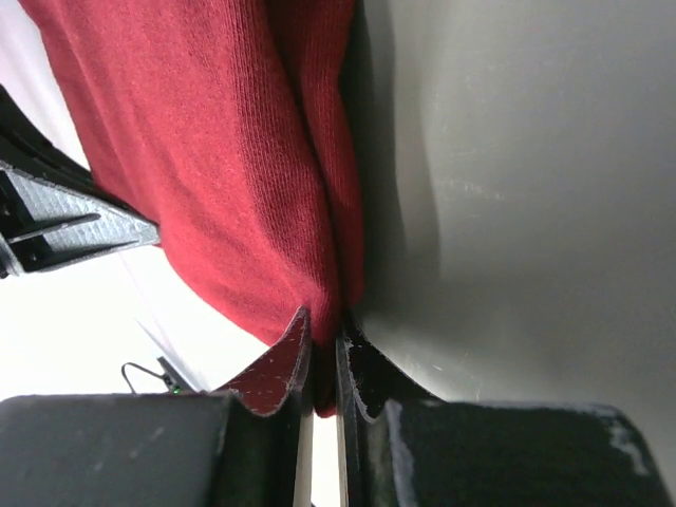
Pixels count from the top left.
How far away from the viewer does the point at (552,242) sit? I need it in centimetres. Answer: I'd estimate 7.7 centimetres.
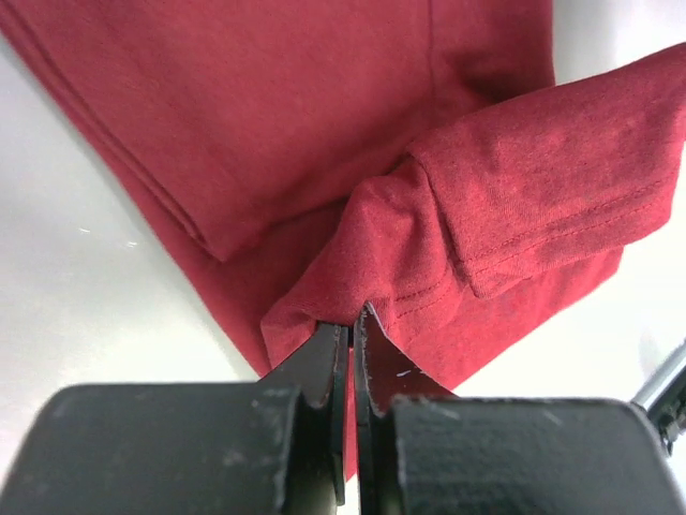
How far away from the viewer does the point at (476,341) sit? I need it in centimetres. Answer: I'd estimate 23.2 centimetres.
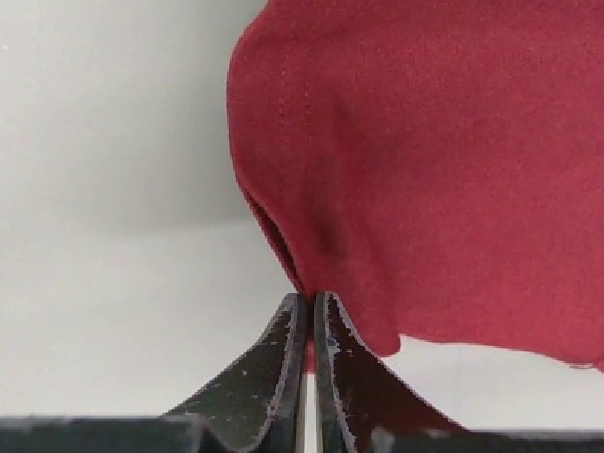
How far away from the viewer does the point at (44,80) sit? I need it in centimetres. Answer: I'd estimate 14.2 centimetres.
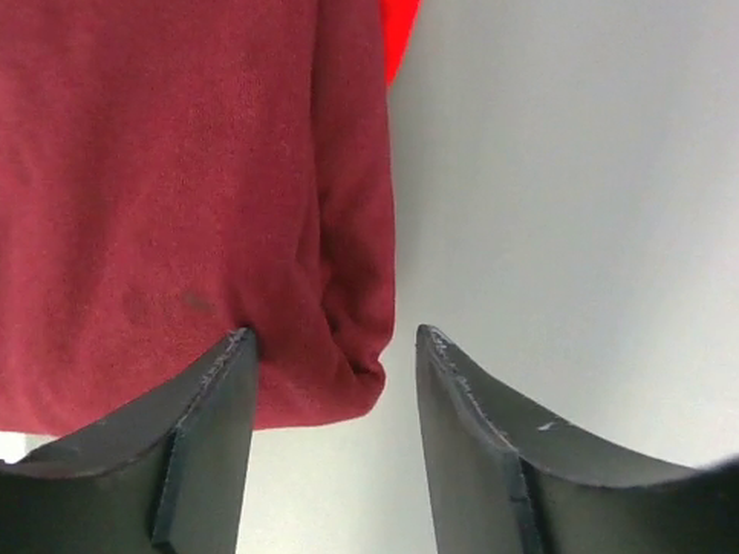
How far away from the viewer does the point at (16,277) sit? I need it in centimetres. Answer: I'd estimate 15.9 centimetres.
